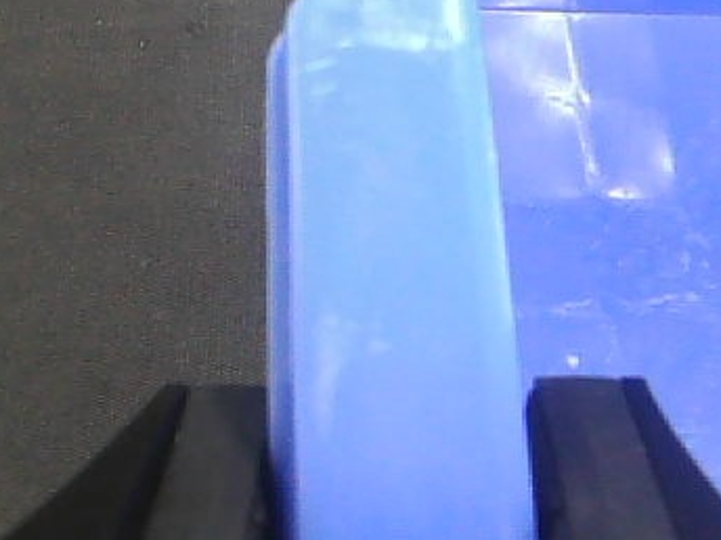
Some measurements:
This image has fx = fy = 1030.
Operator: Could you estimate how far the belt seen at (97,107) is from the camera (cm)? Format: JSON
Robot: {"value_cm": 44.3}
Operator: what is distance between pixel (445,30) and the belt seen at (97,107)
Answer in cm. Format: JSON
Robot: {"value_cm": 36.5}
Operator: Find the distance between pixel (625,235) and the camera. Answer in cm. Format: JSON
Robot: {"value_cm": 29.4}
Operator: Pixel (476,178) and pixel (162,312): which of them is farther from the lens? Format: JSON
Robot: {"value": "pixel (162,312)"}
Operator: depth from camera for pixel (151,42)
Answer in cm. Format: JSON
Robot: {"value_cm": 46.0}
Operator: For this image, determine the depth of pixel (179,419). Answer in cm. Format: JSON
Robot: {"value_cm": 9.9}
